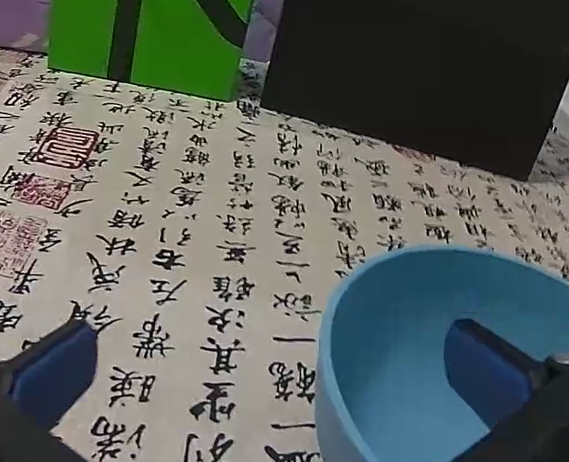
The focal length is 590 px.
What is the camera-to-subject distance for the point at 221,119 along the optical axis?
1.547 ft

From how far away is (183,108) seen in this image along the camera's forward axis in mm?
485

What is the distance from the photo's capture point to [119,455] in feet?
0.695

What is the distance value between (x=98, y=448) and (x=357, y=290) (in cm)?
11.7

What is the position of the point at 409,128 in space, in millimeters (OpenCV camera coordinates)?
(111, -89, 512)

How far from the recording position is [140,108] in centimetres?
45.0

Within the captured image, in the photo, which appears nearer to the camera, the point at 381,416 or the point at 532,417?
the point at 532,417

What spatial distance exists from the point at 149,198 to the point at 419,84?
25.9 cm

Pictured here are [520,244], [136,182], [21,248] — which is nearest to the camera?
[21,248]

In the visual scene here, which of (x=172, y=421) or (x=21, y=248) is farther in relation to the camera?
(x=21, y=248)

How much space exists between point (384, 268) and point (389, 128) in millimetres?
306

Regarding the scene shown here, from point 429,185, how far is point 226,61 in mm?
203

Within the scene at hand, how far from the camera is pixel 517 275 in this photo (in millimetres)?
251

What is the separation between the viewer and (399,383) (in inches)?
9.80

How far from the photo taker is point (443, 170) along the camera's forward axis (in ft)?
1.625

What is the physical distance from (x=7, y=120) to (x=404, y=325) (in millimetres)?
319

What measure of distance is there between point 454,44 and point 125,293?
34.2cm

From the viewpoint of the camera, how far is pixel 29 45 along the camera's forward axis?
1.680ft

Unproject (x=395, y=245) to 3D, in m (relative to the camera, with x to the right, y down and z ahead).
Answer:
(0.072, 0.010, 0.382)

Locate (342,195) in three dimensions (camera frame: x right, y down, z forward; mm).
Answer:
(42, -25, 424)

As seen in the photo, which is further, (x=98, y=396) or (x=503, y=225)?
(x=503, y=225)

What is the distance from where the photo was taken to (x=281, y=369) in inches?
10.67

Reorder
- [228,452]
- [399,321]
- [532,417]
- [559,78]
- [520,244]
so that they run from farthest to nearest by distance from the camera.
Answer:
[559,78]
[520,244]
[399,321]
[228,452]
[532,417]
